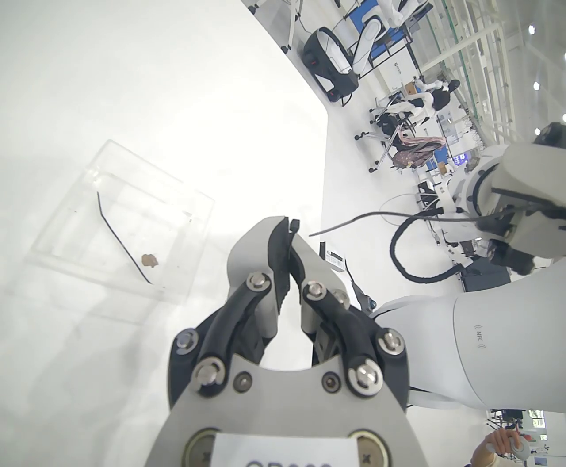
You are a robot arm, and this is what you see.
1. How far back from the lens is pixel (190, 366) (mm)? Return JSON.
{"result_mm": 63}
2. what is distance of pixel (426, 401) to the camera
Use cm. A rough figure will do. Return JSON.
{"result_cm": 41}
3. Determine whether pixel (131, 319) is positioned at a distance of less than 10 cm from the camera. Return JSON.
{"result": false}
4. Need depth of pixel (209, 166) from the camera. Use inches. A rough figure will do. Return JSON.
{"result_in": 10}
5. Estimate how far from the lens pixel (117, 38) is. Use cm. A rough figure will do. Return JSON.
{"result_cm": 21}
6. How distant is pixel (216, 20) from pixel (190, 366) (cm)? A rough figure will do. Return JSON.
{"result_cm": 50}
